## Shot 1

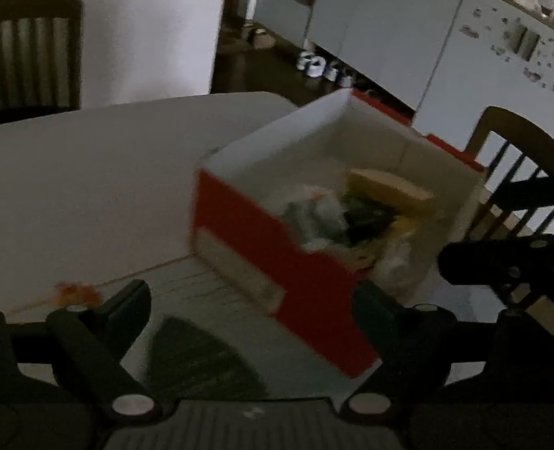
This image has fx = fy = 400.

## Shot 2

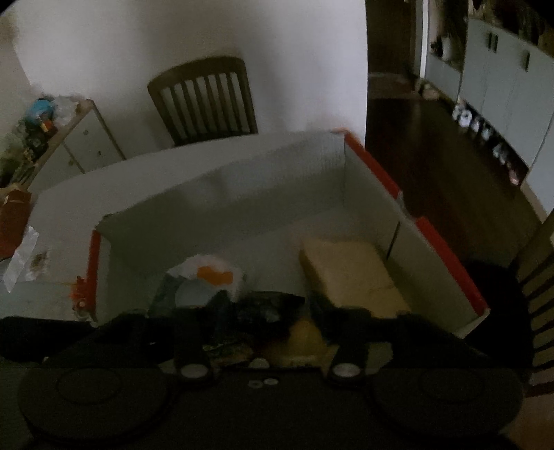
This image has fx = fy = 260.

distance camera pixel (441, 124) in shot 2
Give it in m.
Maybe 1.61 m.
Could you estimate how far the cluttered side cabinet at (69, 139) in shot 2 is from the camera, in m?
0.78 m from the camera.
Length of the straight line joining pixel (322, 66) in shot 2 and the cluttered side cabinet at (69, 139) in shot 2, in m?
I'd say 1.11 m.
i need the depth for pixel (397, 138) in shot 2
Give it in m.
1.56 m.
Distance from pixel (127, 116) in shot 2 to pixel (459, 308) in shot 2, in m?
About 1.37 m, straight-line.
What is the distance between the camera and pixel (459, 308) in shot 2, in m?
Close to 0.14 m.
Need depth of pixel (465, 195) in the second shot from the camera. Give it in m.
Approximately 1.19 m.
